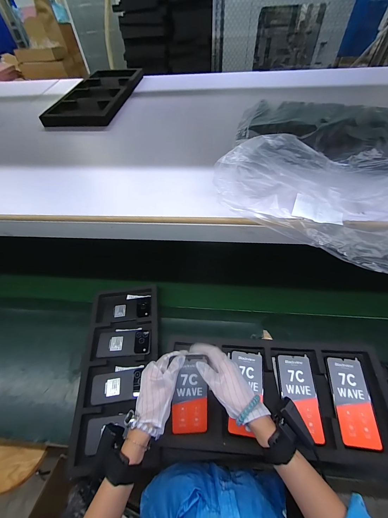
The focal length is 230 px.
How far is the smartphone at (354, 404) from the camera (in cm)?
47.5
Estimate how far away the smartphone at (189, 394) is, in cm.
45.4
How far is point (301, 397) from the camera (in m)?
0.481
